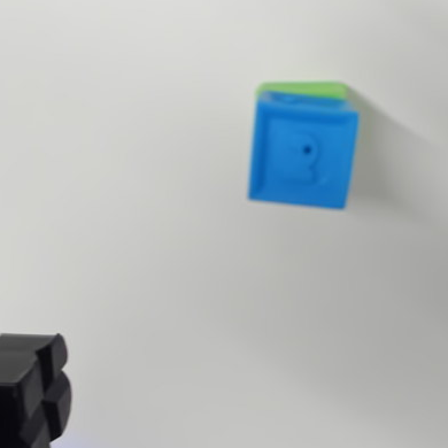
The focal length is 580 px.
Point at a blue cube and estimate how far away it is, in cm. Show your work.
Location: (306, 132)
Opposite edges: (252, 144), (353, 155)
Size in the image = sqrt((353 - 252)**2 + (155 - 144)**2) = 102 px
True size ~ 5.3 cm
Depth = focal length * true size / size in the image = 580 * 5.3 / 102 = 30.1 cm
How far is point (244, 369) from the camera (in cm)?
45.5
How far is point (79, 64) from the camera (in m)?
0.39
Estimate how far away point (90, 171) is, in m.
0.41
